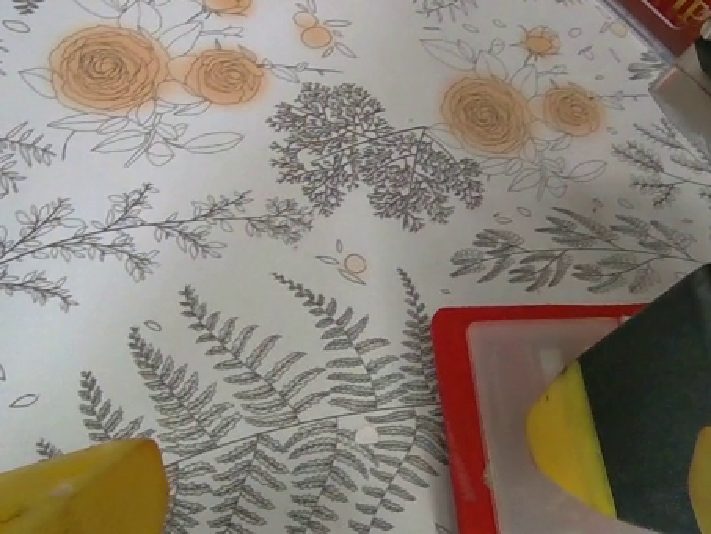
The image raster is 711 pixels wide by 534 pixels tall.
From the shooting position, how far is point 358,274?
21.5 cm

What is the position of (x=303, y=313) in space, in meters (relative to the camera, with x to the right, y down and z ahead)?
(-0.017, 0.015, 0.207)

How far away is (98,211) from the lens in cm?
20.9

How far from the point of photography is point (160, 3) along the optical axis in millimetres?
246

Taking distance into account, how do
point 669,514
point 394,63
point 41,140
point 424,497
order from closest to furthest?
point 669,514 < point 424,497 < point 41,140 < point 394,63

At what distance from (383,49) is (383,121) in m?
0.037

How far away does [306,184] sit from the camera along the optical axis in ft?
0.741

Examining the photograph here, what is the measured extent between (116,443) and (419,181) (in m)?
0.164

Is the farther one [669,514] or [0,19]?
[0,19]

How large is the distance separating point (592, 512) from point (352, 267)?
11.2 cm

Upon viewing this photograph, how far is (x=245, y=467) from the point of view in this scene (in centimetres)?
18.6

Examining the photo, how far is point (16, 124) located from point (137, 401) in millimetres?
105

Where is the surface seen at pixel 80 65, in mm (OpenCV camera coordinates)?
(-100, -74, 230)

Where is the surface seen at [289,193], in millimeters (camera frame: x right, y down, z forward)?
(-23, -26, 223)

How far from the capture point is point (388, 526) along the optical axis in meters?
0.186

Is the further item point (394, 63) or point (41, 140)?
point (394, 63)

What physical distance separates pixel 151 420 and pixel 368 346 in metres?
0.069

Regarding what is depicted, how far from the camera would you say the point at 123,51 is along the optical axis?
0.235 m

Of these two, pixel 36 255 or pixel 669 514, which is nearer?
pixel 669 514

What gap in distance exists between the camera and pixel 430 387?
20.4cm

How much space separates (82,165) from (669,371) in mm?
191

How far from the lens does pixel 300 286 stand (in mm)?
210

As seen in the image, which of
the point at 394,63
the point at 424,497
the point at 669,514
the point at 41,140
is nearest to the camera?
the point at 669,514
